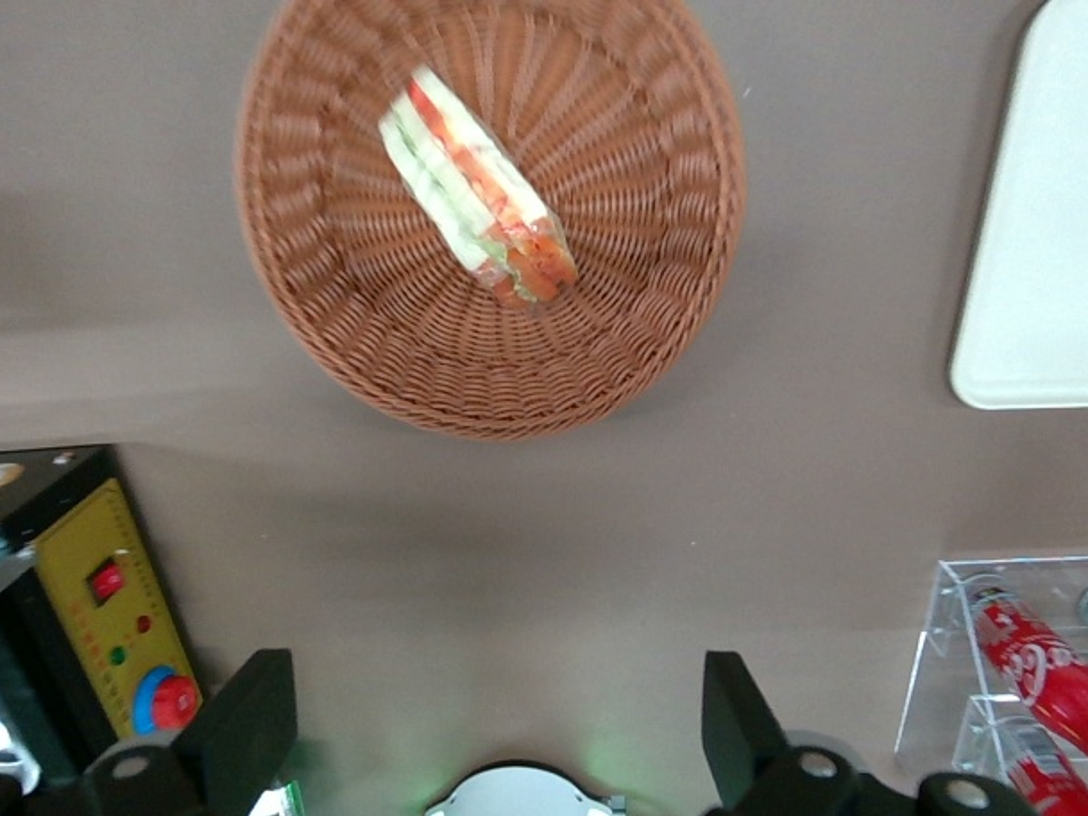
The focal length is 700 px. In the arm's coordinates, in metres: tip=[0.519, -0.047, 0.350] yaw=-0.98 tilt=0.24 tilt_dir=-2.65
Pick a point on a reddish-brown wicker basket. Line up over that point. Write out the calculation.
Reddish-brown wicker basket: at (605, 97)
Where the gripper would land: (546, 322)
Gap right in the picture ~ 0.037 m
Gap up in the picture ~ 0.138 m
Picture right, in the arm's axes = (cos(yaw), sin(yaw)) = (cos(-0.98), sin(-0.98)) = (0.557, -0.830)
Picture up, in the arm's axes = (-sin(yaw), cos(yaw)) = (0.830, 0.557)
Move = gap right * picture right + gap up * picture up = 0.037 * (0.557, -0.830) + 0.138 * (0.830, 0.557) = (0.135, 0.046) m
Goal = tip + move = (0.519, -0.047) + (0.135, 0.046) = (0.654, -0.001) m
Length of the move = sqrt(0.135**2 + 0.046**2) = 0.143 m
Lined up to begin with (within 0.02 m)? 0.143 >= 0.02, so no
